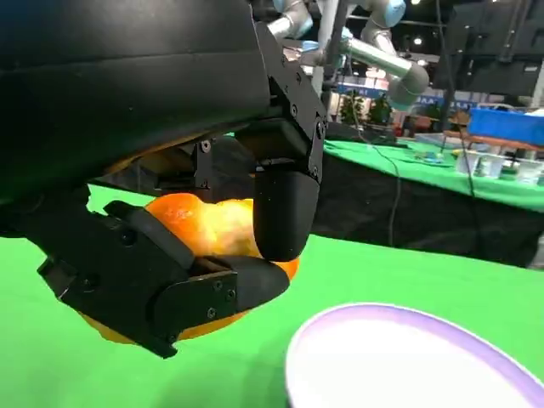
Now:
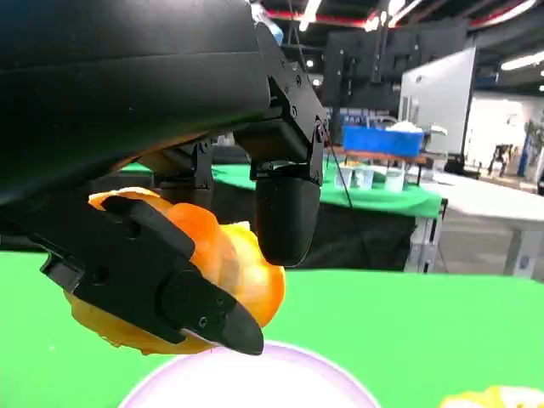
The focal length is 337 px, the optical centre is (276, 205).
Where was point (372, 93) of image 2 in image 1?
[497, 75]
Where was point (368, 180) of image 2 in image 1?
[496, 169]
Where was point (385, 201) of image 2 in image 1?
[514, 193]
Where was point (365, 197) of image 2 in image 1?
[491, 187]
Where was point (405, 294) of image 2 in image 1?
out of view
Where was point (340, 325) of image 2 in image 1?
[478, 311]
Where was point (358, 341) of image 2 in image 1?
[502, 330]
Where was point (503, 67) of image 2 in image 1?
out of view
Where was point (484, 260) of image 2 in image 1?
out of view
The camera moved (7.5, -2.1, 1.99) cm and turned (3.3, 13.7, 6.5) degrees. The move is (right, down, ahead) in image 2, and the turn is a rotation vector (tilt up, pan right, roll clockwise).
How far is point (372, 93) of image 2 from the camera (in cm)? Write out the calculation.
Match in image 1: (497, 75)
Lens distortion: small
With the camera's turn undone = (497, 75) rotated by (-3.3, -13.7, -6.5) degrees = (380, 93)
Disparity in x = 380 − 372 = 8 px, too small to triangulate
Depth by eye ≈ 218.3 cm
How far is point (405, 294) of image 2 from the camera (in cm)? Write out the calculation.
Match in image 1: out of view, so can't triangulate
Depth by eye ≈ 49.8 cm
